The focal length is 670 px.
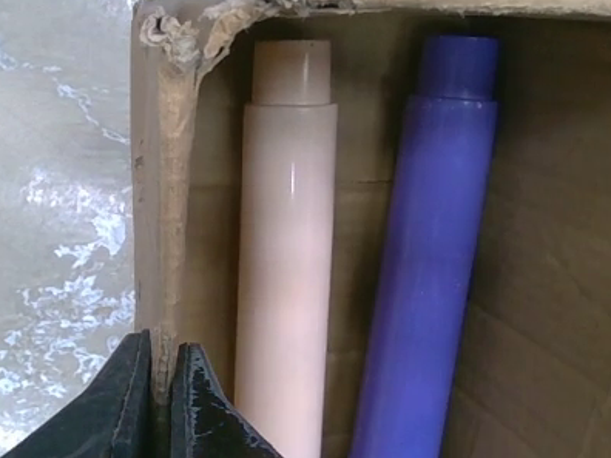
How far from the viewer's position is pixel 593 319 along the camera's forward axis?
0.222 m

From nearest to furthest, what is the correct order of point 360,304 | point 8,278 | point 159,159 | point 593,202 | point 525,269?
point 159,159
point 593,202
point 525,269
point 360,304
point 8,278

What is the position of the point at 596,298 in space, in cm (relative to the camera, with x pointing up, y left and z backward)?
(-2.2, -8.8, -22.1)

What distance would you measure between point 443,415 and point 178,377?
0.179m

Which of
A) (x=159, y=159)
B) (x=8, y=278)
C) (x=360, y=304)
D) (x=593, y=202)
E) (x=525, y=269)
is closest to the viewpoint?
(x=159, y=159)

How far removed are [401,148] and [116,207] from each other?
0.143 metres

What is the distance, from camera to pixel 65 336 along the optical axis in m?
0.311

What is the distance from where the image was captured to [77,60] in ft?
1.025

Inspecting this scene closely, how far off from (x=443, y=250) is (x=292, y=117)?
0.077m

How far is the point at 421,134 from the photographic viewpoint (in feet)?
0.798

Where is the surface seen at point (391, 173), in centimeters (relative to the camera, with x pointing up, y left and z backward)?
(2.1, -3.1, -26.0)

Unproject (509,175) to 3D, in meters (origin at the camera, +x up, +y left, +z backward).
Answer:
(0.019, -0.071, -0.250)

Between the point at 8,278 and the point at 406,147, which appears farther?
the point at 8,278

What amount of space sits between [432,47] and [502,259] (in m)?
0.080

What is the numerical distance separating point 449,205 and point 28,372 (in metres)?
0.209

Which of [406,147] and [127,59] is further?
[127,59]

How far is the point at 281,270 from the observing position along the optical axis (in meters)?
0.221

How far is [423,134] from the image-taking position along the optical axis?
0.243 meters

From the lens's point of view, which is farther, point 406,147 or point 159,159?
point 406,147

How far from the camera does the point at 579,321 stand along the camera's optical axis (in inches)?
8.92

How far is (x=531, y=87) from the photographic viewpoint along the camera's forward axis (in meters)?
0.238

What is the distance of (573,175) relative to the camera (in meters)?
0.225

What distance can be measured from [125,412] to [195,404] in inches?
0.41
